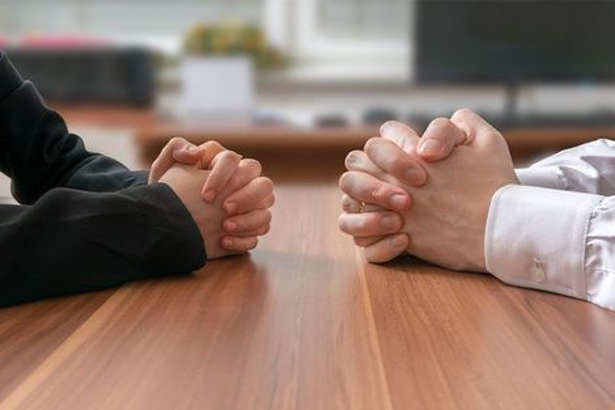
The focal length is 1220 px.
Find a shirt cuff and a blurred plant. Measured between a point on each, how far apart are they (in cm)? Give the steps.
Shirt cuff: pixel (539, 237), depth ≈ 84.5 cm
Blurred plant: pixel (233, 43), depth ≈ 274.6 cm
Difference across the image ≈ 50.4 cm
Depth difference = 274.6 - 84.5 = 190.1 cm
Distance = √(difference across the image² + depth difference²) = √(50.4² + 190.1²) = 196.7 cm
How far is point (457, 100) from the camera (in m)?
2.81
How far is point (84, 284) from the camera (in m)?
0.82
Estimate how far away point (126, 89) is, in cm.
259.2
